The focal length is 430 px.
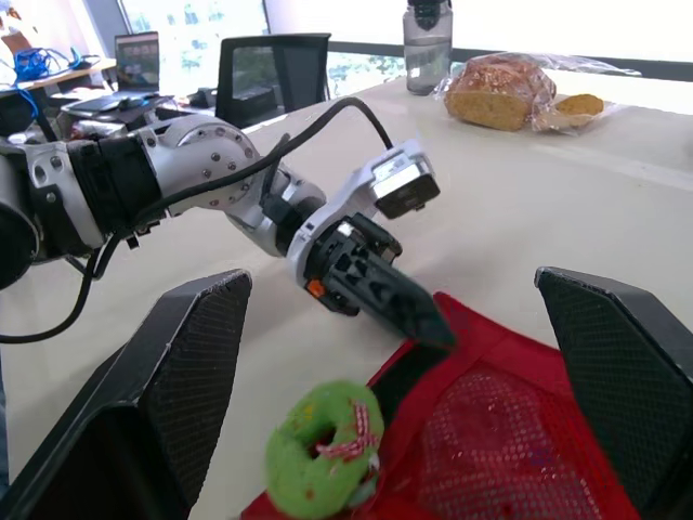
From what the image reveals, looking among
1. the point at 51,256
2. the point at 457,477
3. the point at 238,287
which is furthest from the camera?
the point at 51,256

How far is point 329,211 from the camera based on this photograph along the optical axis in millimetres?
280

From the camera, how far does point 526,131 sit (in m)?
0.55

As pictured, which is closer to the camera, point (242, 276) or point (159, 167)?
point (242, 276)

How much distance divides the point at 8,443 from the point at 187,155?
223 millimetres

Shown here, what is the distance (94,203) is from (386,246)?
18.3cm

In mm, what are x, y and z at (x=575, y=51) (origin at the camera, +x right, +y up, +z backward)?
(410, 377, -754)

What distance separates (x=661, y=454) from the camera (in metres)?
0.06

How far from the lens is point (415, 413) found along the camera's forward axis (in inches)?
9.34

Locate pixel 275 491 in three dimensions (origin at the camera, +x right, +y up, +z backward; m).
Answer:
(-0.035, -0.111, -0.202)

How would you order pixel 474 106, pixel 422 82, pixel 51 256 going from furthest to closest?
pixel 422 82, pixel 474 106, pixel 51 256

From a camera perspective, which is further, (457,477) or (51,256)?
(51,256)

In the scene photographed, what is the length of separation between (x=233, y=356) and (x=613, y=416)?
2.86 inches

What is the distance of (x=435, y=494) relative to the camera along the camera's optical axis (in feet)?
0.66

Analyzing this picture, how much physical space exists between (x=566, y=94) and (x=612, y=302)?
0.57 meters

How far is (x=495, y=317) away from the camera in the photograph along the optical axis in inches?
11.42

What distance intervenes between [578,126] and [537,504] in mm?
468

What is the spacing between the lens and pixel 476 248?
0.35 meters

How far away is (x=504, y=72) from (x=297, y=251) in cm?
42.5

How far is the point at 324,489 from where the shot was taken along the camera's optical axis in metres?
0.20

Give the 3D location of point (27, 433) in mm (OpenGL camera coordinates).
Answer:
(-213, -115, -276)

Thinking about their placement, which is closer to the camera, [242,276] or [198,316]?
[198,316]

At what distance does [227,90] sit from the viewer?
1396mm
